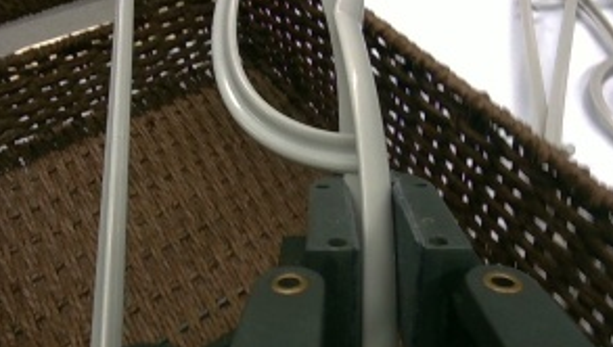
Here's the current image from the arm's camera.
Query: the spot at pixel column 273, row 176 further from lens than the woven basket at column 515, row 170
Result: yep
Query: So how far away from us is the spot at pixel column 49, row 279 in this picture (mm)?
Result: ~262 millimetres
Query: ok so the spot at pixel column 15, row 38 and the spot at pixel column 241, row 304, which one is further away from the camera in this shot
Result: the spot at pixel column 15, row 38
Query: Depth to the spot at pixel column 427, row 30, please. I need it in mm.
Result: ~427 millimetres
